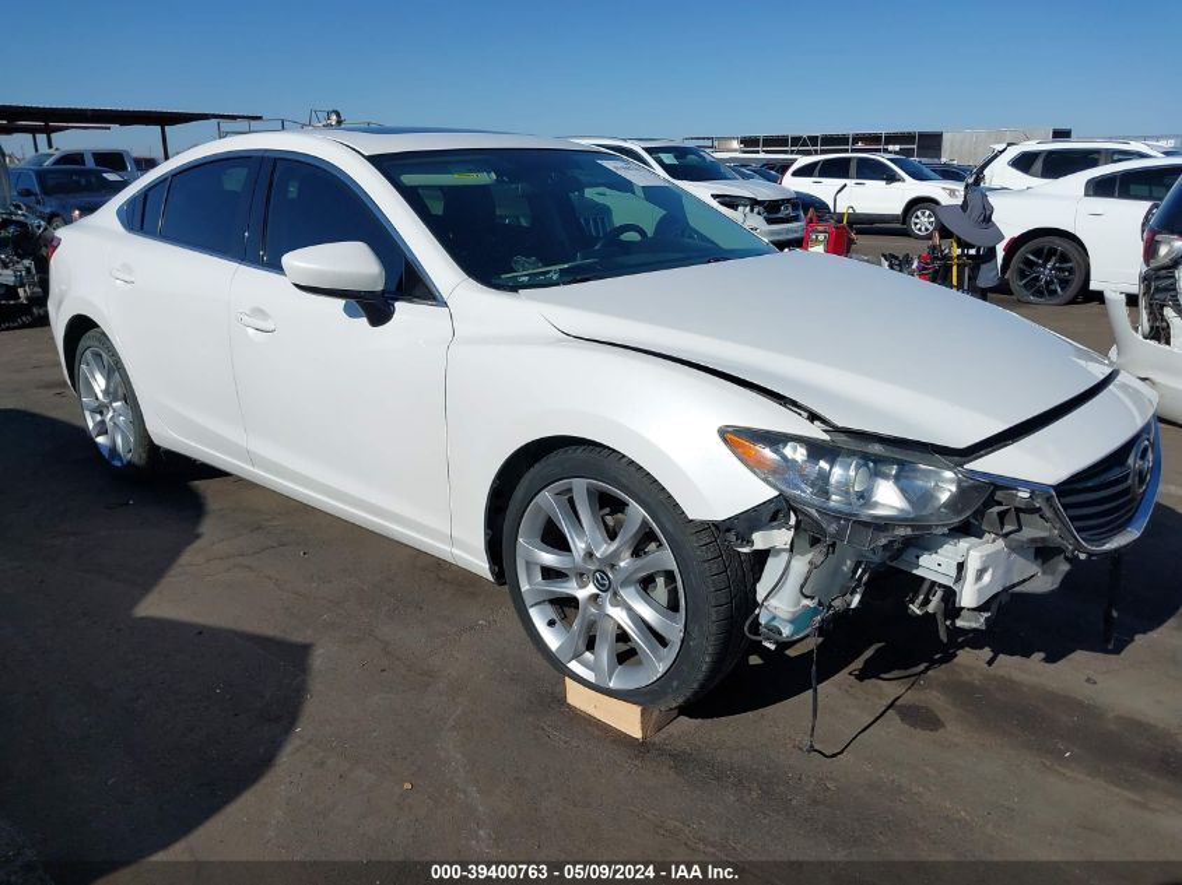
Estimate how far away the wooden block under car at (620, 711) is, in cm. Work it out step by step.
Opposite edges: (564, 682), (676, 716)
True size ≈ 35.0 cm
Size in the image = sqrt((676 - 564)^2 + (716 - 682)^2) = 117 px
Focal length ≈ 980 px
Depth = focal length * true size / size in the image = 980 * 35.0 / 117 = 293.2 cm
